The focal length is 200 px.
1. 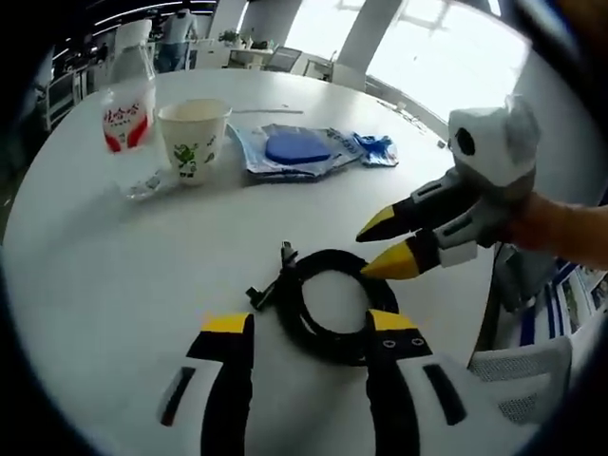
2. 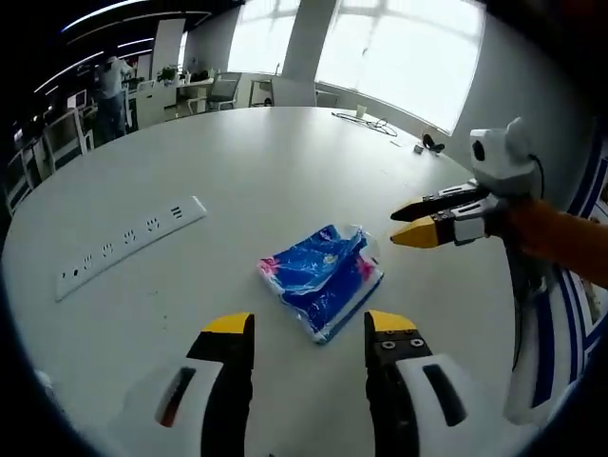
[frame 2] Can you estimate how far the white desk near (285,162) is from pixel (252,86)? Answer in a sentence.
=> The direct distance between pixel (252,86) and the white desk near (285,162) works out to 2582 mm.
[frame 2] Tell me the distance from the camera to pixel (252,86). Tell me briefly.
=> The camera's distance to pixel (252,86) comes out to 2150 mm.
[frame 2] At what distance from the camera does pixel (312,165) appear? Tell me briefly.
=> Pixel (312,165) is at a depth of 434 mm.
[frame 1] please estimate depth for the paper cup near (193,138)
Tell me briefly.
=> The depth of the paper cup near (193,138) is 139 mm.
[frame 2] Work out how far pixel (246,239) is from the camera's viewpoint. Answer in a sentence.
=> Relative to the camera, pixel (246,239) sits at a depth of 244 mm.
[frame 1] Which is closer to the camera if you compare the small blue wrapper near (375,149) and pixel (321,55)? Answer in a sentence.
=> Comparing the small blue wrapper near (375,149) with pixel (321,55), the nearer to the camera is the small blue wrapper near (375,149).
